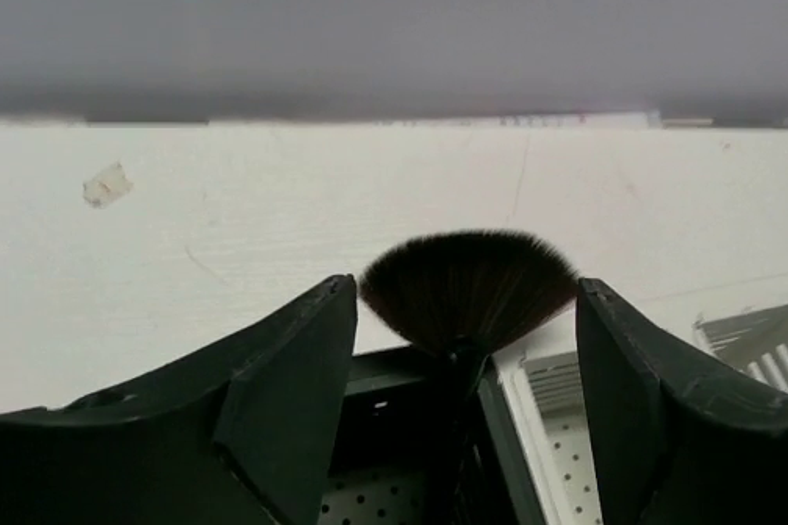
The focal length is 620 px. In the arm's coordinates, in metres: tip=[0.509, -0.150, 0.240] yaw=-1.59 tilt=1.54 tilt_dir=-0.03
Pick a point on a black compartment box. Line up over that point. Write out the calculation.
Black compartment box: at (388, 467)
Going straight down, the gripper lands at: (355, 493)
Error right in the image ≈ 0.015 m
Error up in the image ≈ 0.013 m
Image right, in the arm's axes = (cos(yaw), sin(yaw)) = (cos(-1.59), sin(-1.59)) = (-0.019, -1.000)
Image up, in the arm's axes = (-sin(yaw), cos(yaw)) = (1.000, -0.019)
Move = error right · image right + error up · image up = 0.015 · (-0.019, -1.000) + 0.013 · (1.000, -0.019) = (0.013, -0.015) m
Goal = tip + move = (0.509, -0.150) + (0.013, -0.015) = (0.522, -0.165) m
Length of the move = √(0.013² + (-0.015)²) = 0.01985 m
Already lined up (within 0.02 m)? 0.01985 < 0.02, so yes
